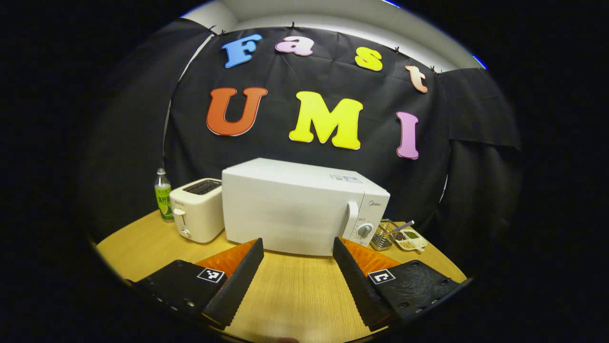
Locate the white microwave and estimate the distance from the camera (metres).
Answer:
[295, 212], 0.319 metres

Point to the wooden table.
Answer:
(295, 295)

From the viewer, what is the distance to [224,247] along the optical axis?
13.19 inches

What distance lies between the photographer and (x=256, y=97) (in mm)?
628

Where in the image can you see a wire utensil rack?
[380, 236]

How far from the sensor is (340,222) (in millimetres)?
322

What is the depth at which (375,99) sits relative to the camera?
0.658 metres

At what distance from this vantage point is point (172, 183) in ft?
2.112

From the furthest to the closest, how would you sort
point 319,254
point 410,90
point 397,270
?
point 410,90 > point 319,254 > point 397,270

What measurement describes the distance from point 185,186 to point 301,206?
1.139ft

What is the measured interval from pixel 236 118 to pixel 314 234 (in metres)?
0.652

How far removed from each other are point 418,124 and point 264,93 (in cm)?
87.2

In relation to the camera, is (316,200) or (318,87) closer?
(316,200)

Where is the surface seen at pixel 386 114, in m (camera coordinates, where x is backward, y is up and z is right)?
(-0.665, 0.360, 0.441)

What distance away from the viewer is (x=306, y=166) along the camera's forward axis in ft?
1.717

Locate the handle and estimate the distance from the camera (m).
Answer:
[351, 221], 0.289 m

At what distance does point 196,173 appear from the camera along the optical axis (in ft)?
2.156

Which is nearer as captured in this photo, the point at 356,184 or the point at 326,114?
the point at 356,184

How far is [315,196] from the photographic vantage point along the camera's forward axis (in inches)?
12.28

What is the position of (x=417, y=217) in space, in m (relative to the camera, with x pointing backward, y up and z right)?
(-0.763, -0.325, 0.760)

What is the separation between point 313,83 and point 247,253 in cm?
80.9

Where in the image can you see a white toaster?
[197,209]

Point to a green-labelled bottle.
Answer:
(163, 195)
